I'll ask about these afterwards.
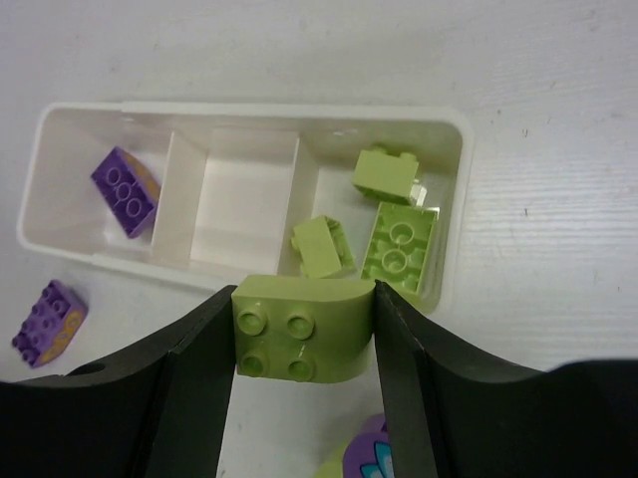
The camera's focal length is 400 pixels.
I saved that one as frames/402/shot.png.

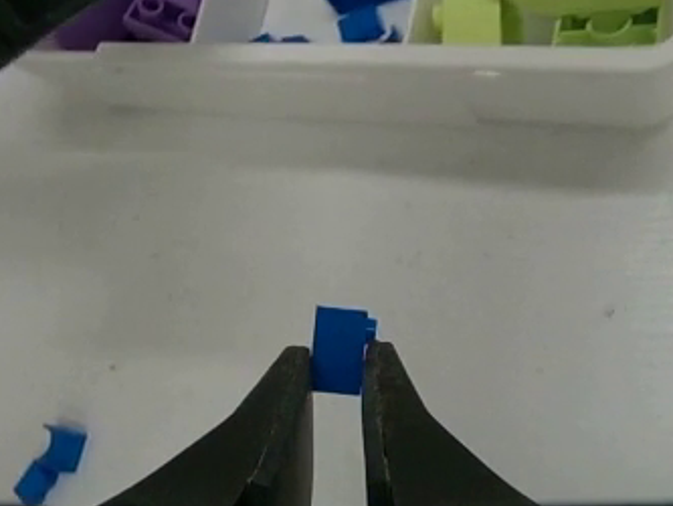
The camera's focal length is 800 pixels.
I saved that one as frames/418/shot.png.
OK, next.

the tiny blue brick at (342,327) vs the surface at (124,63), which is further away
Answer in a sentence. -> The surface at (124,63) is further.
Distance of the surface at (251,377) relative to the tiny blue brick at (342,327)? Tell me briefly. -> Best guess: 6.2 inches.
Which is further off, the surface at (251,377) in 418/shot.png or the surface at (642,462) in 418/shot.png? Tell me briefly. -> The surface at (251,377) in 418/shot.png, I'd say.
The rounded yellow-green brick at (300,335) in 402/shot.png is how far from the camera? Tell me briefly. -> Depth: 4.8 inches.
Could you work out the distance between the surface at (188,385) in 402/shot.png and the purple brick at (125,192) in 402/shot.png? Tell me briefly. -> Just about 8.9 inches.
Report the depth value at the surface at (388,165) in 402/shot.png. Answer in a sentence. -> The camera is 8.0 inches from the surface at (388,165) in 402/shot.png.
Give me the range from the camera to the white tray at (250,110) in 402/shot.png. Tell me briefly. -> 8.0 inches, roughly.
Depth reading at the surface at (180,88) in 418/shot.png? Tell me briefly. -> Roughly 12.1 inches.
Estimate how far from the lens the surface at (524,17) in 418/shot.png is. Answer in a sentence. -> It's 10.5 inches away.
